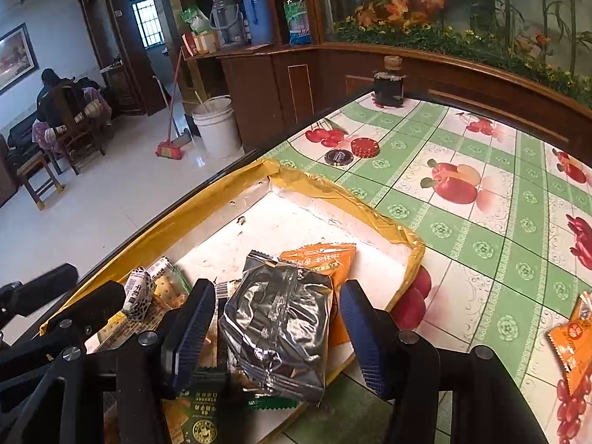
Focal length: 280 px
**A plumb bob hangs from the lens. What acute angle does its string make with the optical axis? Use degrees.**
45

